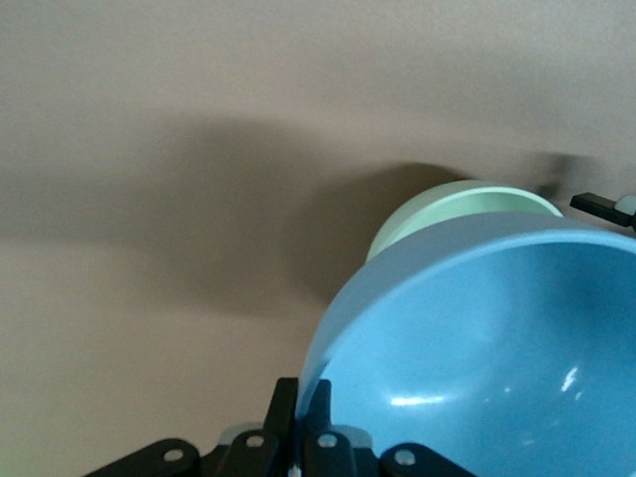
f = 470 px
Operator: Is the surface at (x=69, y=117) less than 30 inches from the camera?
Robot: Yes
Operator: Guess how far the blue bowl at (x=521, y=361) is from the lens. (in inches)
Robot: 7.4
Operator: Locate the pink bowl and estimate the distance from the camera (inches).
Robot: Not in frame
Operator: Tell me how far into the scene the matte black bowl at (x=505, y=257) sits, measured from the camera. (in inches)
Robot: Not in view
